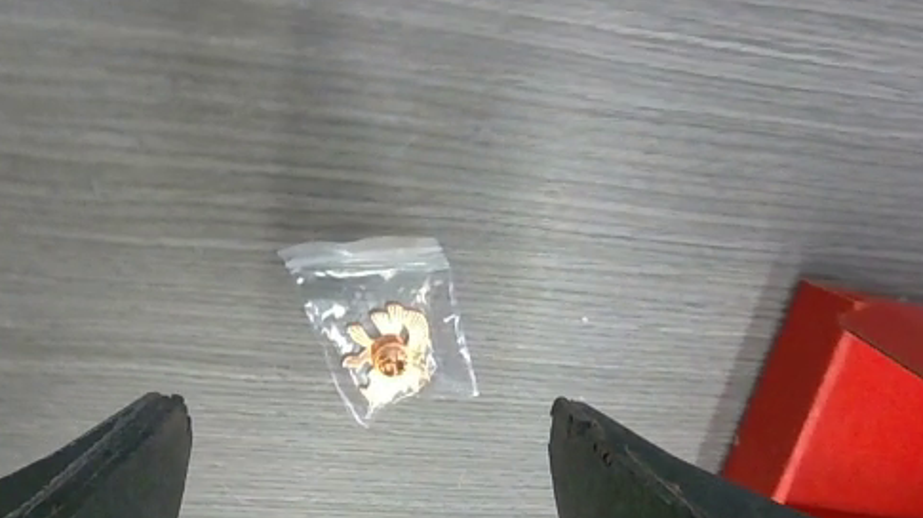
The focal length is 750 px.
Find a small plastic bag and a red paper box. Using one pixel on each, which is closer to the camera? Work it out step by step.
Small plastic bag: pixel (379, 294), depth ≈ 20.8 cm
Red paper box: pixel (866, 425), depth ≈ 24.9 cm
Depths: 20.8 < 24.9
Closer: small plastic bag
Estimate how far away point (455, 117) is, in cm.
19.5
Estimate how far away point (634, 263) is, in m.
0.217
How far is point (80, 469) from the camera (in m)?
0.103
